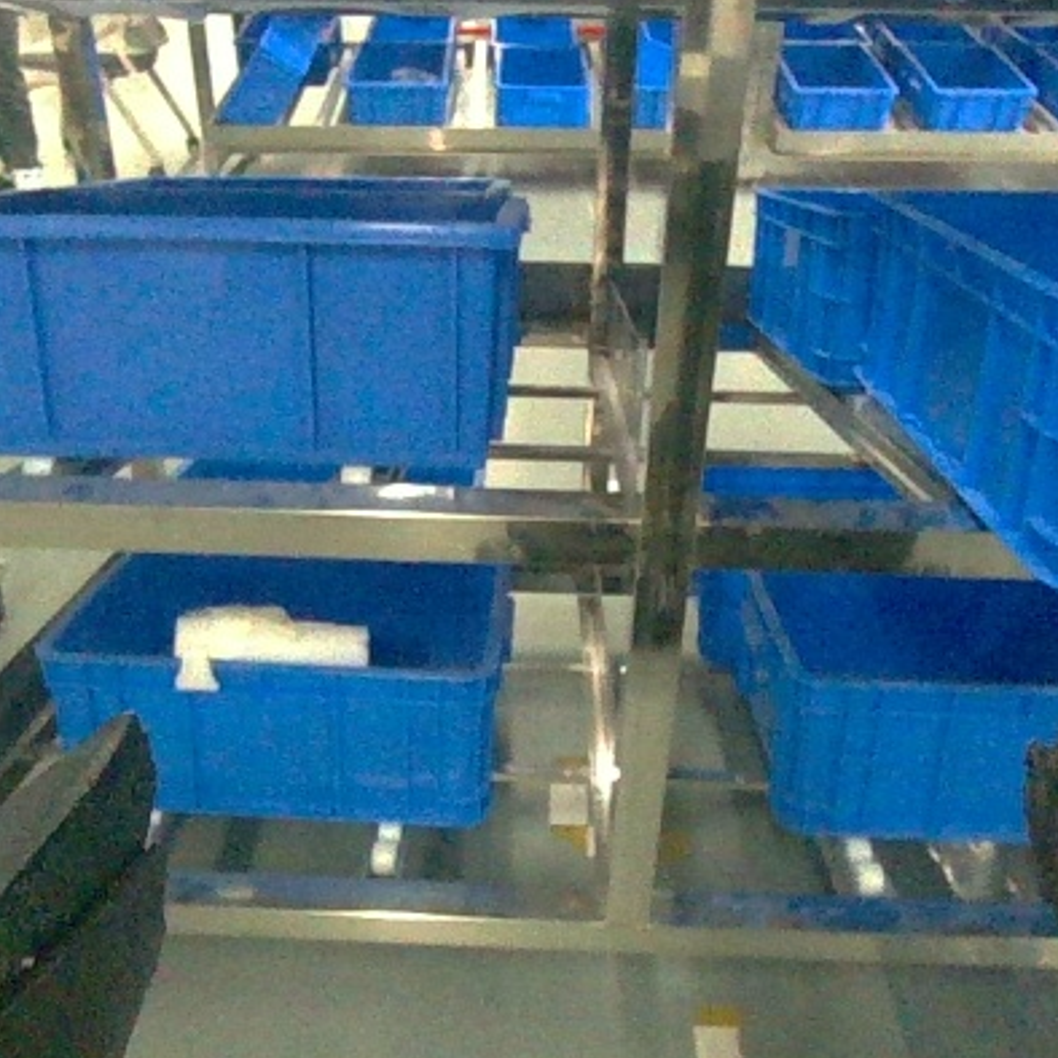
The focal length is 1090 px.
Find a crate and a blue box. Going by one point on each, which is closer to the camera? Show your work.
Crate: pixel (388, 739), depth ≈ 99.5 cm
Blue box: pixel (221, 320), depth ≈ 74.4 cm
Depths: 74.4 < 99.5
Closer: blue box
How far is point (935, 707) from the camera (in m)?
0.966
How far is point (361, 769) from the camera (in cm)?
101.1
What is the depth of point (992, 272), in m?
0.699
